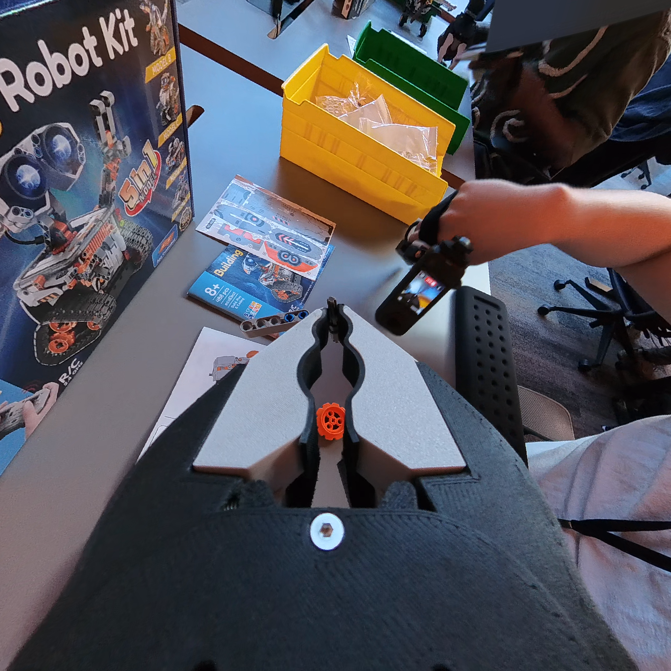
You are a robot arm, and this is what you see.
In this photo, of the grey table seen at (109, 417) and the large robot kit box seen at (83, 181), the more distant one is the grey table.
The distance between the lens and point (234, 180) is 42.4 centimeters.
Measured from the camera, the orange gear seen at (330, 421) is 31.0 centimeters away.
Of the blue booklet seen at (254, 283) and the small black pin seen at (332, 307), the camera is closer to the small black pin.
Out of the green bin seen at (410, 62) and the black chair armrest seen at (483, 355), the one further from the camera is the green bin.
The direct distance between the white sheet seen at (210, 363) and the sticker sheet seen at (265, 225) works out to 21.9 centimeters.
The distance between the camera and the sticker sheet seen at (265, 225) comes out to 40.7 centimeters.
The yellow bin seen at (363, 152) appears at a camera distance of 43.7 centimeters.
